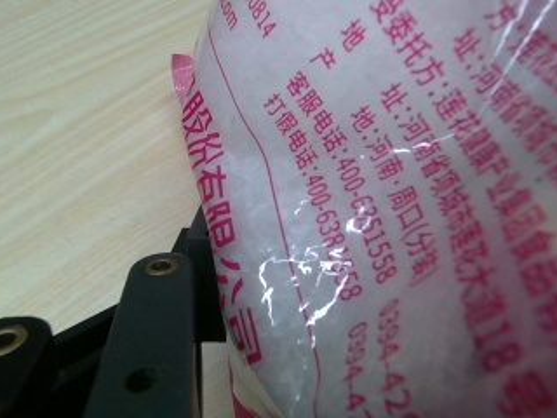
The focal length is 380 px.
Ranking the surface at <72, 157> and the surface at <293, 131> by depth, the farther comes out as the surface at <72, 157>.
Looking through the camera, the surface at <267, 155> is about 8.9 cm away.
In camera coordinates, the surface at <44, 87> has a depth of 17.0 cm.
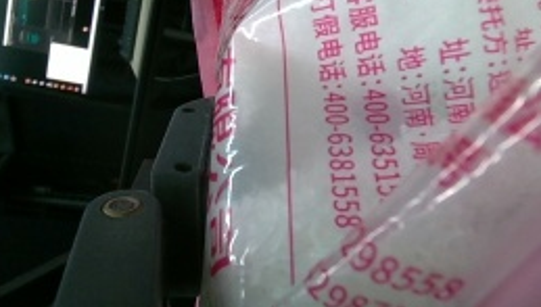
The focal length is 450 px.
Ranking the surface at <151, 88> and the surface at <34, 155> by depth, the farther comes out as the surface at <34, 155>.
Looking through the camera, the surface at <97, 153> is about 179.2 cm away.
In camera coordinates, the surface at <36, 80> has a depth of 160.2 cm.
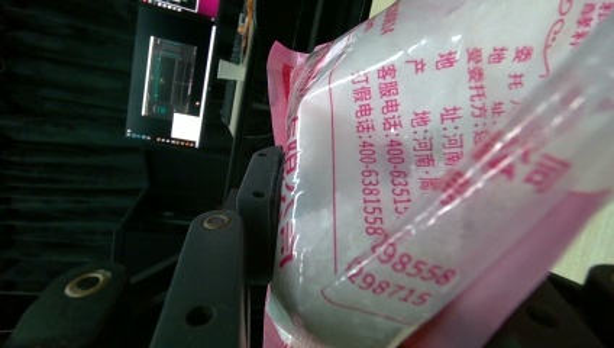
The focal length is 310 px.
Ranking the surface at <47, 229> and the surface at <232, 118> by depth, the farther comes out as the surface at <47, 229>.
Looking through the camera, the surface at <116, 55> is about 178.4 cm away.
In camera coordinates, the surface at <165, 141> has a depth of 166.7 cm.
